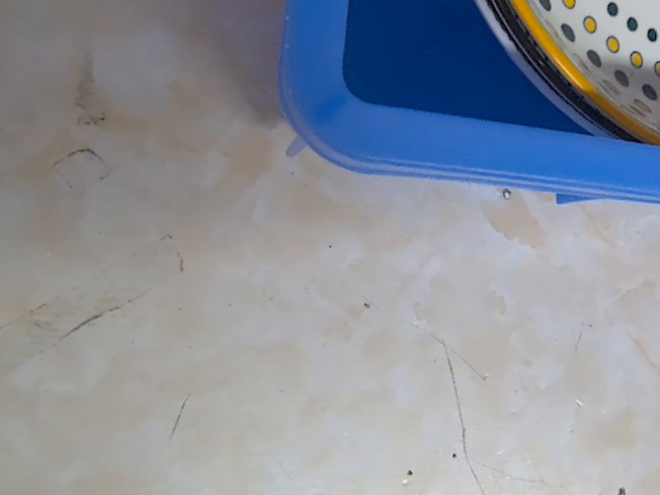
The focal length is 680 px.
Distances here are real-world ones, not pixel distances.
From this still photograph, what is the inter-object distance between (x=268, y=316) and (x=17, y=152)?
88 millimetres

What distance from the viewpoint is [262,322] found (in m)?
0.239

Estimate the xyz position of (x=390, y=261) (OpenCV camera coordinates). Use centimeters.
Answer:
(2.3, 0.5, 24.5)

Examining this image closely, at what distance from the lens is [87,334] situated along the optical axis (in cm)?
23.0

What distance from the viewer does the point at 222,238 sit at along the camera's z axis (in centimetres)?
23.6

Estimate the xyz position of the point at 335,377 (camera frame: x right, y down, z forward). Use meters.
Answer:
(0.004, 0.042, 0.243)

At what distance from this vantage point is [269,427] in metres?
0.239

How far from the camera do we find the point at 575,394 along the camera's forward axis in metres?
0.258

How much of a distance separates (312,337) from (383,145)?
0.111 m

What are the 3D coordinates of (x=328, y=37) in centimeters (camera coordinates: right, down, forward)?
(0.1, -4.0, 14.2)

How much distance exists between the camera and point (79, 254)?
9.04 inches

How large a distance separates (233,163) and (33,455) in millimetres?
103

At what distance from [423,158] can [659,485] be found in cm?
20.2

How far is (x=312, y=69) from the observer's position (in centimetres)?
14.1

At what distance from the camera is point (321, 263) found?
0.241 metres

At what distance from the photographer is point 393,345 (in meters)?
0.246

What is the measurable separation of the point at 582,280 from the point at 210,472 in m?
0.151

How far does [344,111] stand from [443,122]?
0.070 ft
